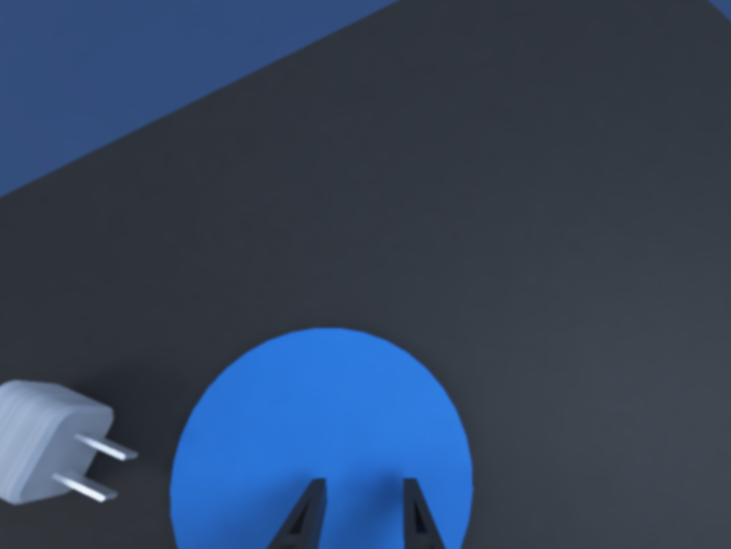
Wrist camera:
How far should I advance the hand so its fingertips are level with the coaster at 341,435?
~1.4 centimetres

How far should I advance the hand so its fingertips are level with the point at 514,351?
~3.1 centimetres

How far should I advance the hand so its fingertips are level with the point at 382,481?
~0.6 centimetres

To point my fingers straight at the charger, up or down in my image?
up

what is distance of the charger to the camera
~12.3 centimetres

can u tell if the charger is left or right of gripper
left

